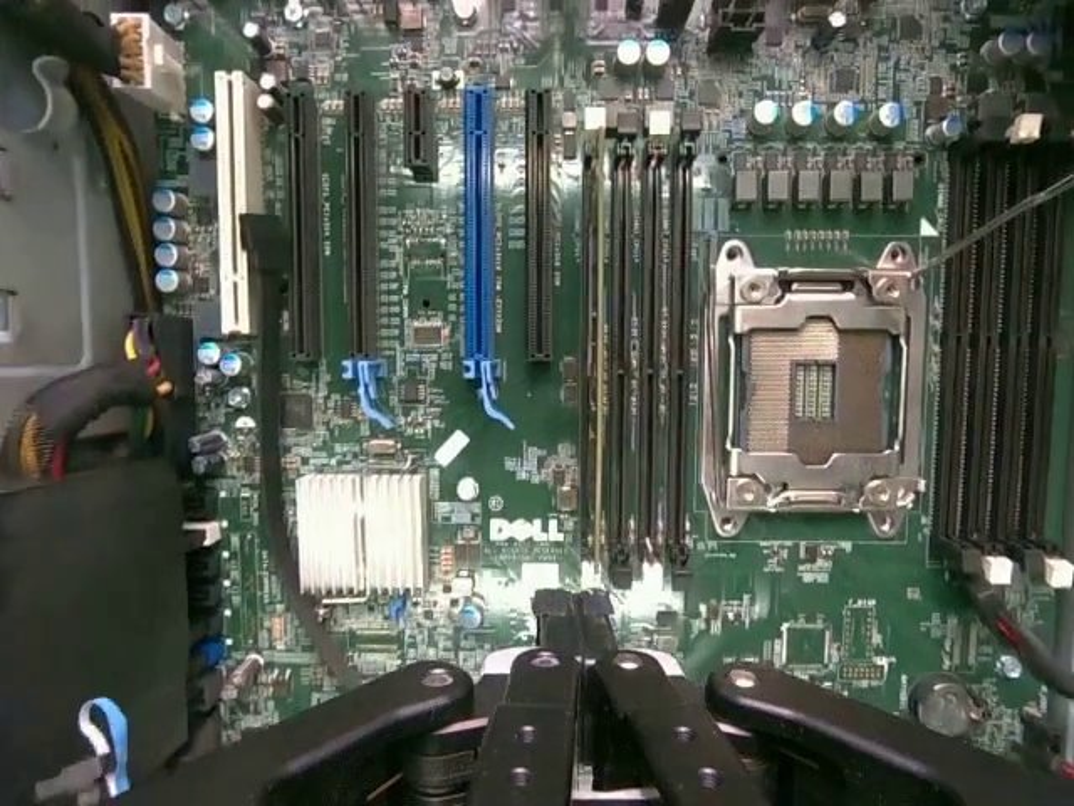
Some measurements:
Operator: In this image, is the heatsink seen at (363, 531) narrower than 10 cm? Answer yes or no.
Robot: Yes.
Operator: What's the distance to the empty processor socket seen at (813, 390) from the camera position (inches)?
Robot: 9
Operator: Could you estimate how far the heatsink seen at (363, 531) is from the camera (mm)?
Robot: 232
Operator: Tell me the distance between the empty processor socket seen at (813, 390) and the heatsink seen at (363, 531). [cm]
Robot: 17
